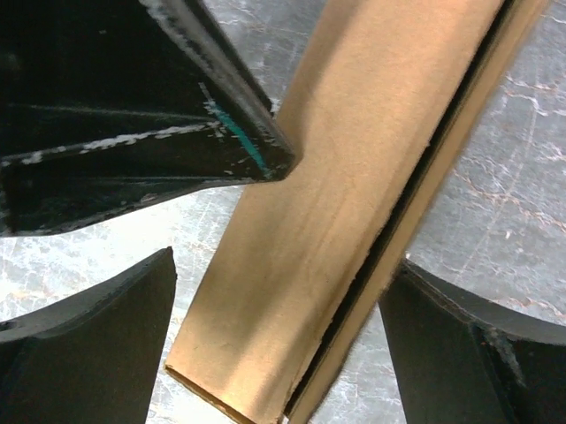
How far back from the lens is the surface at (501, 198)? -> About 21.6 cm from the camera.
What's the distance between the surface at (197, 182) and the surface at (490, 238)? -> Straight line: 18.3 cm.
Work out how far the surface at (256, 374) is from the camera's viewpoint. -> The camera is 13.5 cm from the surface at (256, 374).
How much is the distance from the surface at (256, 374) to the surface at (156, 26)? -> It comes to 11.4 cm.
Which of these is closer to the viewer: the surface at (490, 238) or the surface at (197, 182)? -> Pretty sure it's the surface at (197, 182).
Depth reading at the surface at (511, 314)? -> 8.4 cm from the camera.
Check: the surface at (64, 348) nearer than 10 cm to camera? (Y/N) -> Y
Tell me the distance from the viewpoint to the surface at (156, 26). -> That's 7.2 cm.
